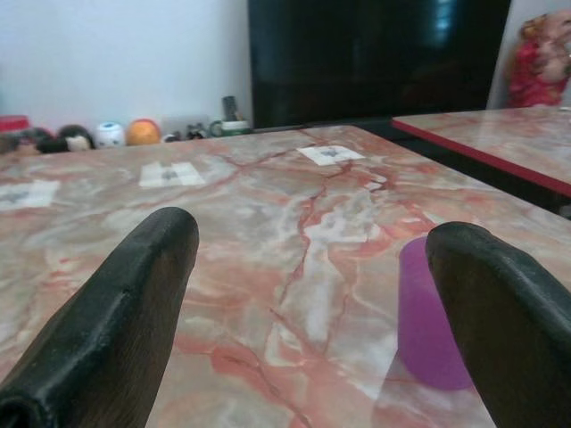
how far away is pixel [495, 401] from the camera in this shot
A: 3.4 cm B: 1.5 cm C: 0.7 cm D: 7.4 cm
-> D
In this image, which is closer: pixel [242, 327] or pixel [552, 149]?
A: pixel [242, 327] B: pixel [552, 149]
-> A
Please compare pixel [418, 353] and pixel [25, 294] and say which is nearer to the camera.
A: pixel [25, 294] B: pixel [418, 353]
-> B
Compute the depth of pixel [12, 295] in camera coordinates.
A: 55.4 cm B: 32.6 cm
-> B
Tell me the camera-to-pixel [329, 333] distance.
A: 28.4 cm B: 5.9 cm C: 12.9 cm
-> A
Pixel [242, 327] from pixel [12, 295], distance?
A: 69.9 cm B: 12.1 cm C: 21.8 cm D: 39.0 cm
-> C
